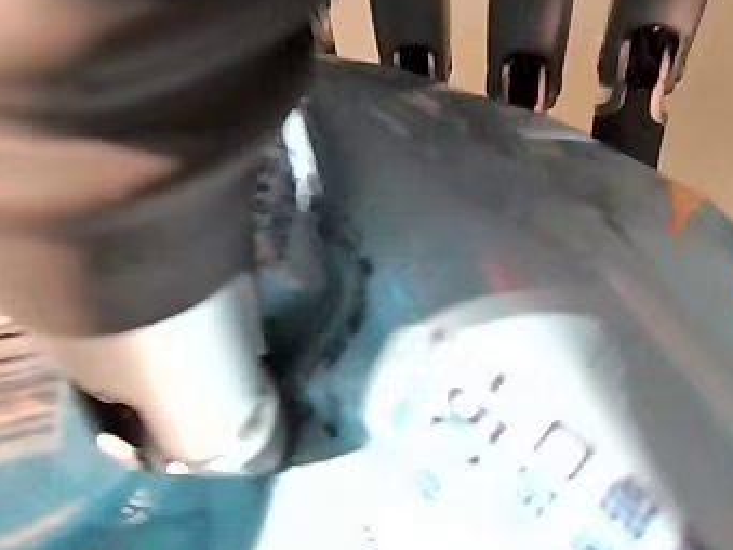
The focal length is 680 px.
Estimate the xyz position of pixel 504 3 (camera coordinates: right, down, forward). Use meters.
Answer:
(0.029, -0.056, 0.139)

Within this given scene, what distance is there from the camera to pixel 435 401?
0.236ft

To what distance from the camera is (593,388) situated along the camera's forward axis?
69 mm

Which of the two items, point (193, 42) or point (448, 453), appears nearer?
point (193, 42)

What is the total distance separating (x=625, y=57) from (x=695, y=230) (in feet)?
0.20

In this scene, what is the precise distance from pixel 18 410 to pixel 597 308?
6.6 cm

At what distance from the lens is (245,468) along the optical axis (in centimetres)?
7.7

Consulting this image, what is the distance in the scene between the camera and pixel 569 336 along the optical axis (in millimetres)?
70

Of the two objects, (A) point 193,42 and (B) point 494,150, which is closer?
(A) point 193,42

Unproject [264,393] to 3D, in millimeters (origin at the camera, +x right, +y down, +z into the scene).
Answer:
(-11, 13, 75)

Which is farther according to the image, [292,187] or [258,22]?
[292,187]

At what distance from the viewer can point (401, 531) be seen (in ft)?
0.24

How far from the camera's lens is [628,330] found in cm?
7.4

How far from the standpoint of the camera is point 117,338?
0.06 metres

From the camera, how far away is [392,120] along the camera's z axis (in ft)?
0.28

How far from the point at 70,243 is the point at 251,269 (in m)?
0.02

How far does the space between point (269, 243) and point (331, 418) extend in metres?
0.02

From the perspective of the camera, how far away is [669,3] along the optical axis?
0.395 feet

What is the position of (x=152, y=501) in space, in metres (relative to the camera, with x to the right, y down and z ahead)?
(-0.024, 0.026, 0.080)

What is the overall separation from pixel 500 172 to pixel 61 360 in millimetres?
53

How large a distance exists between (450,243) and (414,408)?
0.02 m
